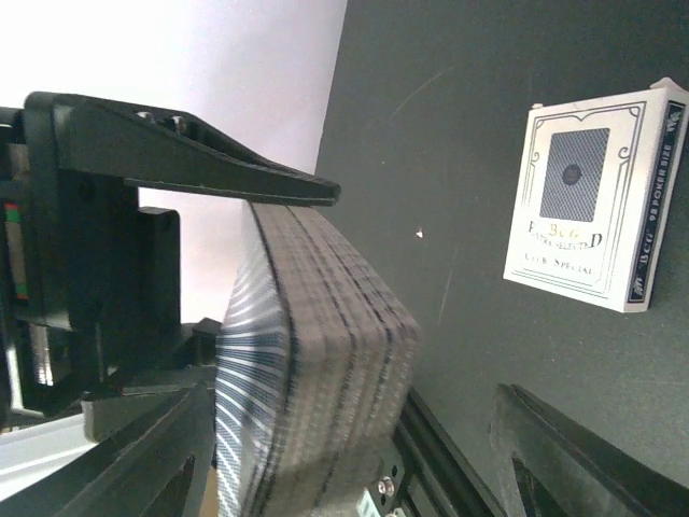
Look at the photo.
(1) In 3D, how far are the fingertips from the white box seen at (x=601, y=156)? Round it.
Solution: About 6 in.
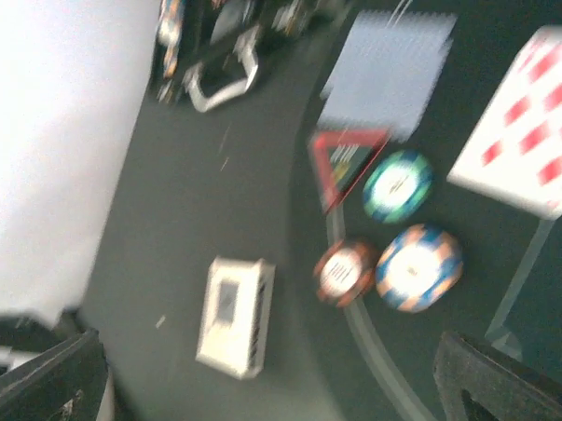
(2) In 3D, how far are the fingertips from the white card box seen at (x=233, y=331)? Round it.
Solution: About 9 in.
